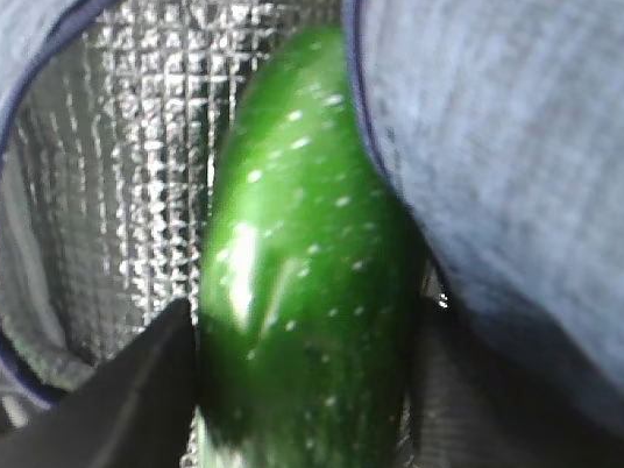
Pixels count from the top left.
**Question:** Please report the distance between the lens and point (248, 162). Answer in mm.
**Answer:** 99 mm.

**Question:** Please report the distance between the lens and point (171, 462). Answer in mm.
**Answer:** 102 mm.

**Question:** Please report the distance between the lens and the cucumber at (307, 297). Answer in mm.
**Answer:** 94 mm.

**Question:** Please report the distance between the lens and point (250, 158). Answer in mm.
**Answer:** 99 mm.

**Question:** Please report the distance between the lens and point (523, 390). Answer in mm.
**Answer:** 84 mm.

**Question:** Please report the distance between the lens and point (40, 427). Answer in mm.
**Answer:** 75 mm.

